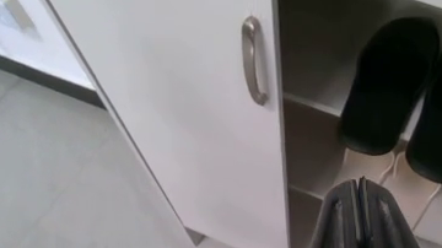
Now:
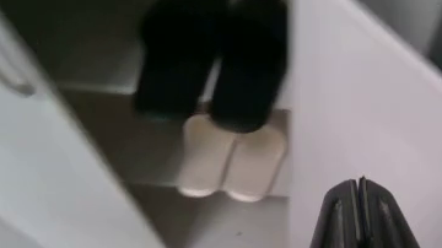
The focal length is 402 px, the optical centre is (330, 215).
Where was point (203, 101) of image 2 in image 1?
[403, 139]
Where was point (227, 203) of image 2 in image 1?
hidden
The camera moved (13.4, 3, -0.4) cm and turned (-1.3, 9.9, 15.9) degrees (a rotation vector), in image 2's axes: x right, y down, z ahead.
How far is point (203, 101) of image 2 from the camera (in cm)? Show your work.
Match in image 1: (403, 139)
Lens distortion: small
Without the rotation = (403, 139) rotated by (1.3, -9.9, -15.9) degrees = (309, 123)
Parallax in x = 309 - 203 = 106 px
Pixels from centre = 309 - 330 = -21 px
Depth = (focal length × move right - pixels from centre × move ahead) / parallax = (402 × 13.4 - (-21) × (-0.4)) / 106 = (5386.8 - 8.4) / 106 = 5378.4 / 106 = 50.7 cm
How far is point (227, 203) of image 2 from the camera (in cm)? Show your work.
Match in image 1: hidden, so can't triangulate
Depth by eye ≈ 97.8 cm
